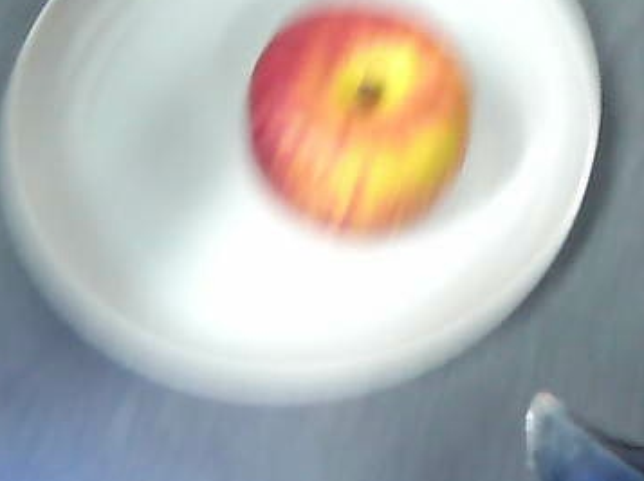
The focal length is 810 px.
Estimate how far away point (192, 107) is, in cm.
31.0
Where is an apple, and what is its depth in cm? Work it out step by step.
Location: (359, 92)
Edge pixels: (358, 0), (358, 231)
Span in pixels = 231 - 0 = 231 px
Physical span ≈ 6.7 cm
Distance = focal length * physical span / span in pixels = 810 * 6.7 / 231 = 23.5 cm
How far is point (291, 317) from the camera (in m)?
0.28
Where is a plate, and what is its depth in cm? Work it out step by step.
Location: (152, 227)
Edge pixels: (0, 130), (596, 130)
Span in pixels = 596 - 0 = 596 px
Physical span ≈ 20.8 cm
Distance = focal length * physical span / span in pixels = 810 * 20.8 / 596 = 28.3 cm
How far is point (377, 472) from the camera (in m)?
0.26
